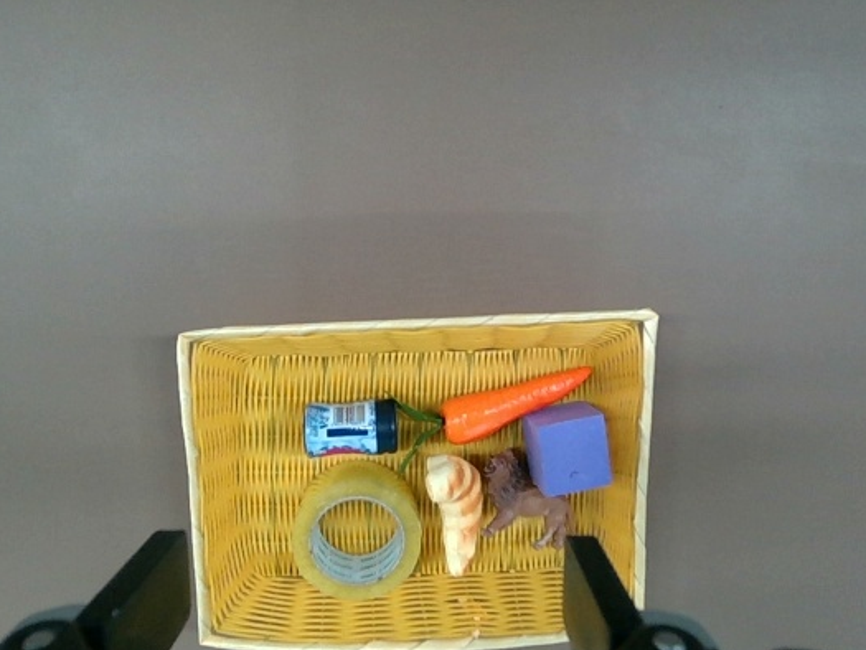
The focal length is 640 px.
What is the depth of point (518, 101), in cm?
55.7
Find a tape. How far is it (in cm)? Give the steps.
Pixel: (357, 578)
Edges: (357, 461), (357, 599)
Size in pixels = 599 − 461 = 138 px
Real size ≈ 11.9 cm
Depth = focal length × real size / size in pixels = 640 × 11.9 / 138 = 55.2 cm
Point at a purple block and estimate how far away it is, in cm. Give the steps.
Pixel: (564, 438)
Edges: (559, 404), (576, 490)
Size in pixels = √((576 − 559)² + (490 − 404)²) = 88 px
Real size ≈ 7.4 cm
Depth = focal length × real size / size in pixels = 640 × 7.4 / 88 = 53.8 cm
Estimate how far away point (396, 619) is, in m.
0.571
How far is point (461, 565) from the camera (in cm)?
55.3
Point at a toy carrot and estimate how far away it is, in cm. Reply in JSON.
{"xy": [474, 414], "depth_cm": 55.6}
